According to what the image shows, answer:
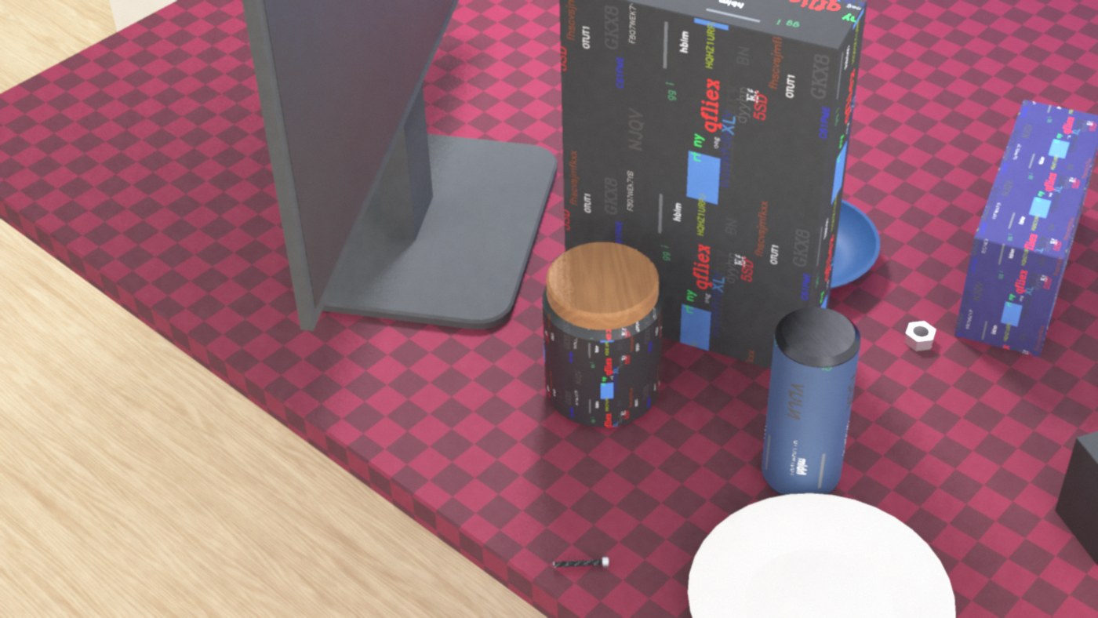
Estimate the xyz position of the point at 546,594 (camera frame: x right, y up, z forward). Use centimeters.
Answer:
(-0.2, -18.2, 103.1)

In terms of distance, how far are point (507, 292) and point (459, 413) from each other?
119 millimetres

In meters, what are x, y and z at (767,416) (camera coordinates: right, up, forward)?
(0.143, -0.070, 1.055)

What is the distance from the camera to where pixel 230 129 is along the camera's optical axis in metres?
1.396

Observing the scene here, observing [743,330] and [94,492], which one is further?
[94,492]

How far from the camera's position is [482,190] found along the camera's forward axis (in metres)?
1.310

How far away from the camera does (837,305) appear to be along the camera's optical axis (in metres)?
1.216

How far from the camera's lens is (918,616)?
995 millimetres

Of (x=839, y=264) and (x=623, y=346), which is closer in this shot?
(x=623, y=346)

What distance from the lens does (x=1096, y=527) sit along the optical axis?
40.26 inches

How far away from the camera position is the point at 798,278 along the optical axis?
3.606 feet

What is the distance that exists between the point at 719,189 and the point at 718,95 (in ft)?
0.248

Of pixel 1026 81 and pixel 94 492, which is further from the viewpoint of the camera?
pixel 94 492

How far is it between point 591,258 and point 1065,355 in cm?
36.0

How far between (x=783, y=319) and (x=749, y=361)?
6.26 inches

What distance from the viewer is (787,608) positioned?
1.010 metres

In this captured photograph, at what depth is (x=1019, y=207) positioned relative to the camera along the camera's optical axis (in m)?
1.146
